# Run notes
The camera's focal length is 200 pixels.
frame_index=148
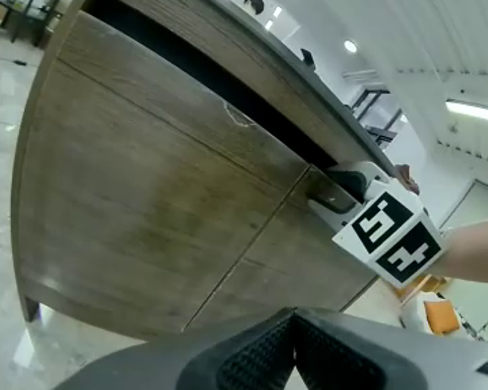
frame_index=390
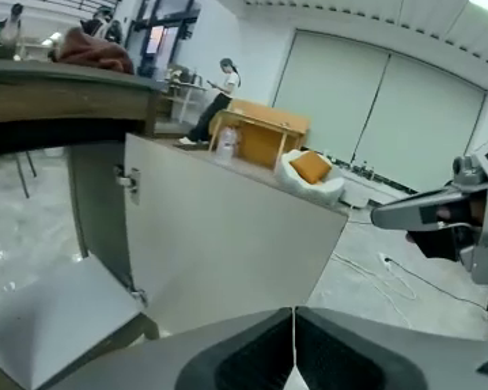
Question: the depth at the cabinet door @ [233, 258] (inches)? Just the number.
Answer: 12.0

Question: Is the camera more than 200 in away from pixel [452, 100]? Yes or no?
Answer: No.

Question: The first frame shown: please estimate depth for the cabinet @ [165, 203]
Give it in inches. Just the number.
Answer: 11.4

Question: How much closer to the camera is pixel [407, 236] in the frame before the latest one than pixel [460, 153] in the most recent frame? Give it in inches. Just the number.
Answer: 80.4

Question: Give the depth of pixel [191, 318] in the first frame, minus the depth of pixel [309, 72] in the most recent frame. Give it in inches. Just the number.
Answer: -111.6

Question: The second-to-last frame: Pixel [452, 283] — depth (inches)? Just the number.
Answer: 80.6

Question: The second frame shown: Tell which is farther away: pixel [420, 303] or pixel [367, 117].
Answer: pixel [367, 117]

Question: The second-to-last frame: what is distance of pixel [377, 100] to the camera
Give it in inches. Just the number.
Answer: 223.0

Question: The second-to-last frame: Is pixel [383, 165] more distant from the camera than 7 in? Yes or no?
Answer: Yes.

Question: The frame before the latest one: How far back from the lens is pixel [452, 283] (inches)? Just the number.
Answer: 79.8

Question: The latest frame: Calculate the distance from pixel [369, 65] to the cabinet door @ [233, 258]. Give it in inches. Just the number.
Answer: 153.3

